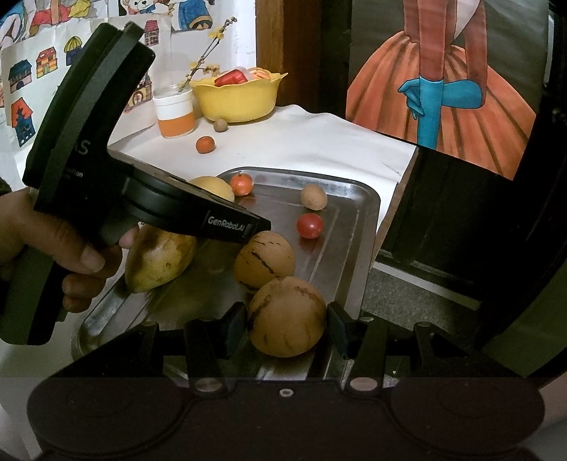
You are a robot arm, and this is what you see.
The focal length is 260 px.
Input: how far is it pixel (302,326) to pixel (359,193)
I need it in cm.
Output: About 21 centimeters.
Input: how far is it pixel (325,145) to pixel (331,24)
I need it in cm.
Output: About 51 centimeters.
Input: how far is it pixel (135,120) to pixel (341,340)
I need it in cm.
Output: About 54 centimeters.
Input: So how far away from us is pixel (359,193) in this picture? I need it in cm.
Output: Pixel (359,193) sits about 29 centimeters away.
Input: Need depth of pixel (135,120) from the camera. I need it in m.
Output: Close to 0.43 meters.
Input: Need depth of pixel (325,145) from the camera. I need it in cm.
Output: I'd estimate 44 centimeters.
